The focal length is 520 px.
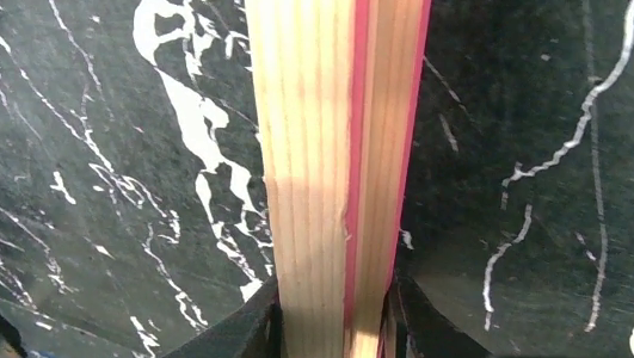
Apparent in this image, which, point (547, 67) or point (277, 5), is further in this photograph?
point (547, 67)

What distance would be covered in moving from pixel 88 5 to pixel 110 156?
54 millimetres

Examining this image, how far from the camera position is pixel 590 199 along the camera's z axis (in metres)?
0.109

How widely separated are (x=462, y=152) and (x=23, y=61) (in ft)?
0.424

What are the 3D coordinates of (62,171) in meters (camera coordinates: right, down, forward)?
(-0.090, -0.002, 0.194)

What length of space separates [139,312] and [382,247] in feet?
0.579

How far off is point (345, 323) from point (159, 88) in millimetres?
80

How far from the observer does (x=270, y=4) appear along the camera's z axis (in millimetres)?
73

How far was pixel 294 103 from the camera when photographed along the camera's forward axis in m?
0.081

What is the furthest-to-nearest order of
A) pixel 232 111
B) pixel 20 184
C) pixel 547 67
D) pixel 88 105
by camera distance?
pixel 20 184 → pixel 88 105 → pixel 232 111 → pixel 547 67

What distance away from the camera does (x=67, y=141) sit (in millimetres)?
180

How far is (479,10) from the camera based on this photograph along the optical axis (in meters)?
0.095

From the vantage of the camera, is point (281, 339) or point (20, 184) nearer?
point (281, 339)

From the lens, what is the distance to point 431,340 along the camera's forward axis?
86 mm

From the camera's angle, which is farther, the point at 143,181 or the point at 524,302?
the point at 143,181

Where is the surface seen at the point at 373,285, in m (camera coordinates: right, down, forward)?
(0.014, 0.026, 0.121)

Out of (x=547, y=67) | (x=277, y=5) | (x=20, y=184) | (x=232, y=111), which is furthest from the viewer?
(x=20, y=184)

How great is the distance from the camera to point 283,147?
0.086 m

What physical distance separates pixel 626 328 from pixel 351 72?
109mm

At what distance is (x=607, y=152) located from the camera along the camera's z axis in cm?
10.1

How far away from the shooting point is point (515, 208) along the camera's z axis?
0.120 m

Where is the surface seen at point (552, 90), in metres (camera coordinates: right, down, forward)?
(0.046, -0.017, 0.098)

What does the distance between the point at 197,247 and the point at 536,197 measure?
0.123 m
